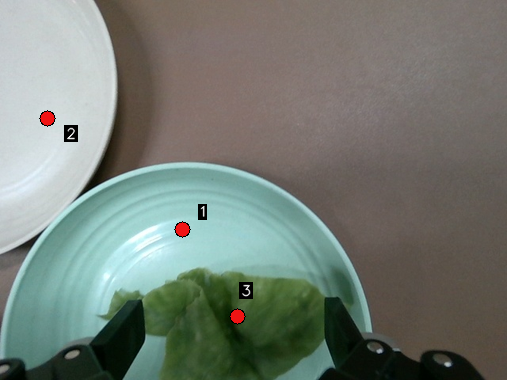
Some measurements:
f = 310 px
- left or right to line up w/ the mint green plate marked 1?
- left
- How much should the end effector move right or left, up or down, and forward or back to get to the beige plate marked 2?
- left: 4.6 inches; up: 4.0 inches; forward: 1.4 inches
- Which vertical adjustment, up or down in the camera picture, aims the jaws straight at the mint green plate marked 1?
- up
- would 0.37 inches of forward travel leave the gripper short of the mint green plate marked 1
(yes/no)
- yes
